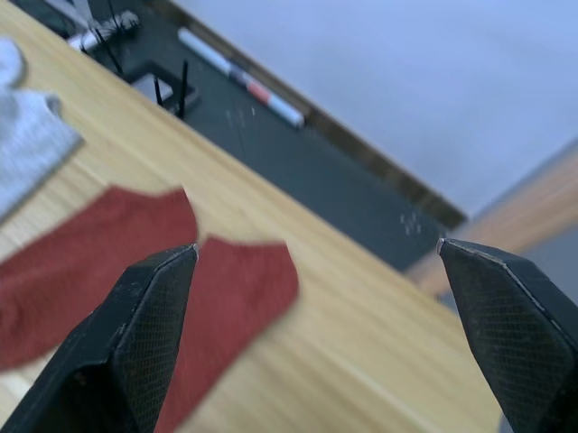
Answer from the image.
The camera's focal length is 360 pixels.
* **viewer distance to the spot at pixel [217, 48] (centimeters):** 130
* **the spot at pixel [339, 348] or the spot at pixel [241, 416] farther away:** spot at pixel [339, 348]
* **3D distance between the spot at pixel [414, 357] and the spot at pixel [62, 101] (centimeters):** 39
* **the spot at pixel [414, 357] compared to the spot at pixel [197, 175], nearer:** spot at pixel [414, 357]
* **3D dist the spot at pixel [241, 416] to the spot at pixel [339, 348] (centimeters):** 8
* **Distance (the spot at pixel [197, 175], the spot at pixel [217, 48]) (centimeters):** 116
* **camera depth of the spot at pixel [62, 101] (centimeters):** 34
